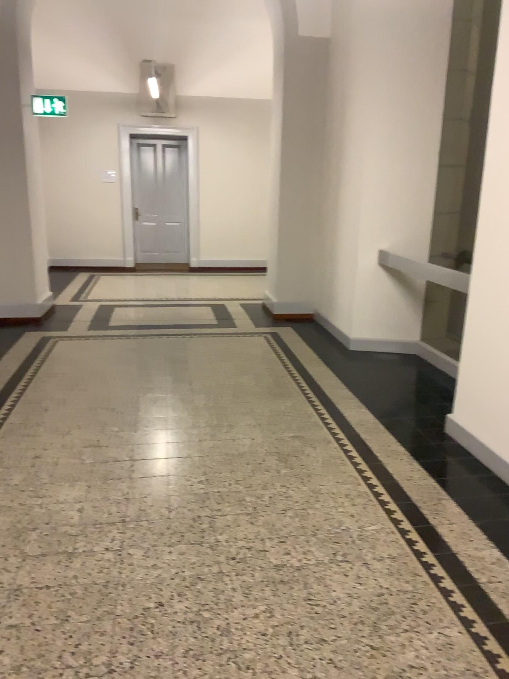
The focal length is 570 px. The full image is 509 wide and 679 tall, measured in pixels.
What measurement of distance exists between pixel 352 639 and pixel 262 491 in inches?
39.2

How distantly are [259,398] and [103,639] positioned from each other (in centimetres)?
236

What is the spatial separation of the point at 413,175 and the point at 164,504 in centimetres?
365

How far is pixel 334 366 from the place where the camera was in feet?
16.2

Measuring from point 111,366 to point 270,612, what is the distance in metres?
3.01

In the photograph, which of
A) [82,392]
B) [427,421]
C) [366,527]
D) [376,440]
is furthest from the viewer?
[82,392]

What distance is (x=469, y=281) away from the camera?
10.8 ft

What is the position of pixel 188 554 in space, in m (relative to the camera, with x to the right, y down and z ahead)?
(-0.27, 0.92, 2.35)

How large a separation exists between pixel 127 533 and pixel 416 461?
64.4 inches

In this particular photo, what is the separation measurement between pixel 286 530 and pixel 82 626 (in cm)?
95

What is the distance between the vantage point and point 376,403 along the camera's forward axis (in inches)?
160

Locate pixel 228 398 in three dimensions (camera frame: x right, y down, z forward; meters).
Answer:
(-0.18, 0.48, 4.10)

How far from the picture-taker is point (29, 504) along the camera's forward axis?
266 centimetres

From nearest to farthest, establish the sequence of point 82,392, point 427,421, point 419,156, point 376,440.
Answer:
point 376,440, point 427,421, point 82,392, point 419,156

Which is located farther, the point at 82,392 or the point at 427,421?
the point at 82,392

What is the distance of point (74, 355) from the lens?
16.2ft

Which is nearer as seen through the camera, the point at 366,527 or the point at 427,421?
the point at 366,527

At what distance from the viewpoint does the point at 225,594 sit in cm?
212

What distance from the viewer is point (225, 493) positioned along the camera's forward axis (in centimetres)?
282

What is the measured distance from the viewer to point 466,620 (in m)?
2.02

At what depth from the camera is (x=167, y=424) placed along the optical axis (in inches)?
142

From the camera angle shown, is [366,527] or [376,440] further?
[376,440]

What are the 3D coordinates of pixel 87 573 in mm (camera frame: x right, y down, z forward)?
(-646, 938, 2207)
